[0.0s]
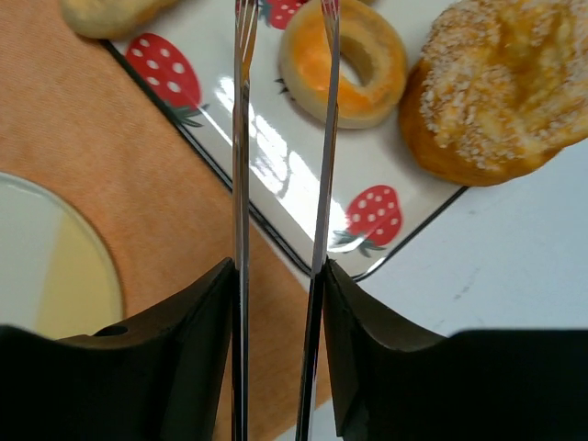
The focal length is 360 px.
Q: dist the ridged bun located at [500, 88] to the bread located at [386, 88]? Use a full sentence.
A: The distance of the ridged bun located at [500, 88] from the bread located at [386, 88] is about 73 millimeters.
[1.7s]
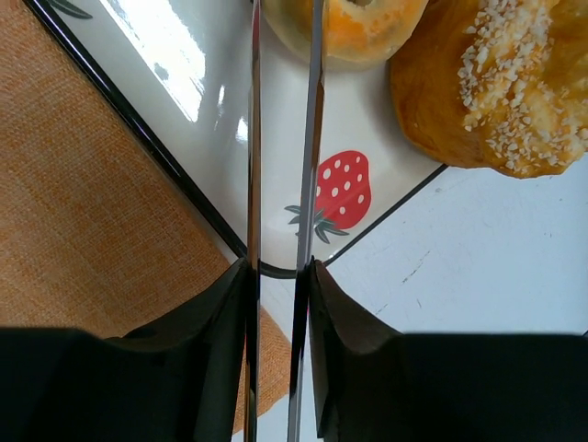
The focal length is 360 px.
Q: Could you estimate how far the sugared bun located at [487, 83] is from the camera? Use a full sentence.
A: As far as I can tell, the sugared bun located at [487, 83] is 150 millimeters from the camera.
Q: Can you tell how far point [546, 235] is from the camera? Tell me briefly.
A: Along the camera's viewing axis, point [546, 235] is 345 millimeters out.
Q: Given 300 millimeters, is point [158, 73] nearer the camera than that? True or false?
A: true
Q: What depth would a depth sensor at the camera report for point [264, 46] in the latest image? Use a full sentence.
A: The distance between the lens and point [264, 46] in the latest image is 185 millimeters.
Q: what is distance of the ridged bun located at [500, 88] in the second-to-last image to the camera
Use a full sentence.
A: As far as I can tell, the ridged bun located at [500, 88] in the second-to-last image is 230 millimeters from the camera.
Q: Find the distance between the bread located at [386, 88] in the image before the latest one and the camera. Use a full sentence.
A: In camera coordinates, the bread located at [386, 88] in the image before the latest one has a depth of 252 millimeters.
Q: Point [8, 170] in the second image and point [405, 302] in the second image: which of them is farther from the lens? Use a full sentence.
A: Depth comparison of point [8, 170] in the second image and point [405, 302] in the second image: the farther is point [405, 302] in the second image.
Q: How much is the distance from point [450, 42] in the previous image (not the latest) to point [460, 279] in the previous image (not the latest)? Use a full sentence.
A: The estimated distance from point [460, 279] in the previous image (not the latest) to point [450, 42] in the previous image (not the latest) is 190 millimeters.
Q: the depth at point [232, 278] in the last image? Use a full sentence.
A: The camera depth at point [232, 278] in the last image is 118 millimeters.
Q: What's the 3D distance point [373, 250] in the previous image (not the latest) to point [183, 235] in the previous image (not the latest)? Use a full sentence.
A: Measured point to point, point [373, 250] in the previous image (not the latest) and point [183, 235] in the previous image (not the latest) are 151 millimeters apart.
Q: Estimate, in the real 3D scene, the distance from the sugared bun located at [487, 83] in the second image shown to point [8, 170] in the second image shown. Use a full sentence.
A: The segment joining the sugared bun located at [487, 83] in the second image shown and point [8, 170] in the second image shown has a length of 205 millimeters.
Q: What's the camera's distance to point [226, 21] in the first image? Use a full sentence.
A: The image puts point [226, 21] in the first image at a depth of 274 millimeters.
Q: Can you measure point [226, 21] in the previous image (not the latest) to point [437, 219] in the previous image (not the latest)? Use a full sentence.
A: distance from point [226, 21] in the previous image (not the latest) to point [437, 219] in the previous image (not the latest) is roughly 230 millimeters
